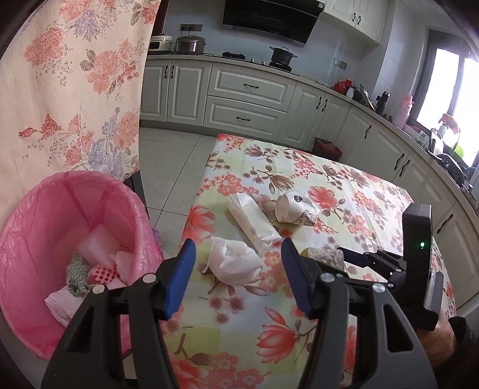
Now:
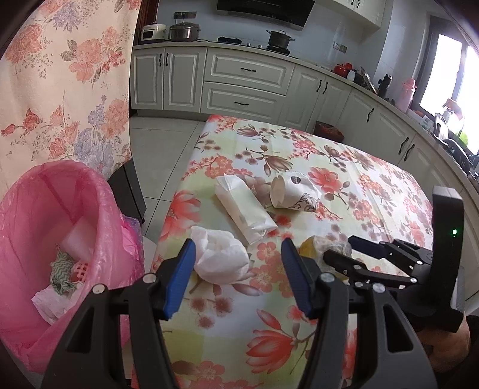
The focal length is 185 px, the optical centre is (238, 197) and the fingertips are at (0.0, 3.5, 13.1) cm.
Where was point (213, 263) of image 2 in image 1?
[232, 267]
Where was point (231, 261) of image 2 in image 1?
[247, 265]
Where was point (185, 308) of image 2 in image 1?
[204, 306]
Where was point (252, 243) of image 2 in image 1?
[261, 251]
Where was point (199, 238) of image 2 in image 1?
[219, 246]
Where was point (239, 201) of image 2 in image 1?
[250, 216]
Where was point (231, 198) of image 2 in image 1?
[243, 214]
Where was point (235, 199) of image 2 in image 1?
[246, 214]
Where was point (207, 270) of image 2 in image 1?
[227, 273]
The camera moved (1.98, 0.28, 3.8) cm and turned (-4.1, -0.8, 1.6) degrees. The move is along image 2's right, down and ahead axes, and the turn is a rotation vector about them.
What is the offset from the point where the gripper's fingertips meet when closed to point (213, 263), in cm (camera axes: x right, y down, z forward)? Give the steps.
In image 1: (232, 267)
Lens distortion: too large to triangulate
Depth ≈ 15.5 cm
Right of the camera ≈ -2.3 cm
Down from the camera ≈ 5.9 cm
From the fingertips = (right, down, depth) - fingertips = (-2.3, 5.9, 15.5) - (0.0, 3.5, 13.1) = (-2.3, 2.4, 2.4) cm
Is that point where the fingertips would close? no
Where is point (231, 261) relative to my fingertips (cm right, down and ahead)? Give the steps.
In image 1: (247, 265)
Lens distortion: too large to triangulate
Depth ≈ 15.3 cm
Right of the camera ≈ -0.6 cm
Down from the camera ≈ 5.6 cm
From the fingertips = (right, down, depth) - fingertips = (-0.6, 5.6, 15.3) - (0.0, 3.5, 13.1) = (-0.6, 2.1, 2.2) cm
Is that point where the fingertips would close? no
